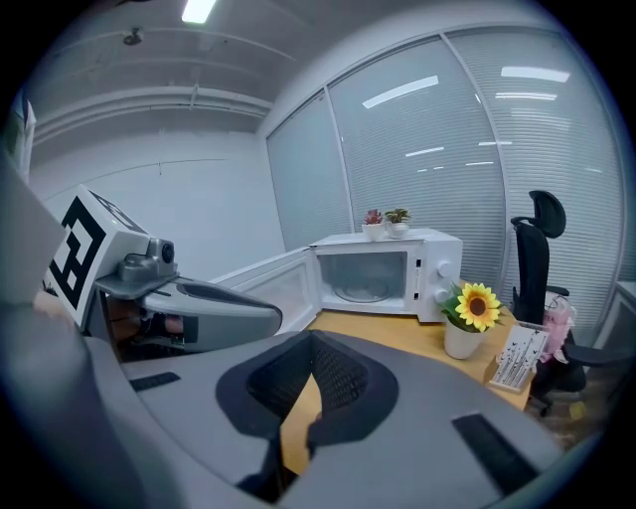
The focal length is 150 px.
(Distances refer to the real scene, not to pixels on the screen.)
How much distance lies between point (x=306, y=247) and point (x=325, y=217), point to point? around 100 cm
Estimate the distance between the camera and point (x=242, y=185). around 170 cm
Point (x=305, y=194) closer than 200 cm to the lens? Yes or no? yes
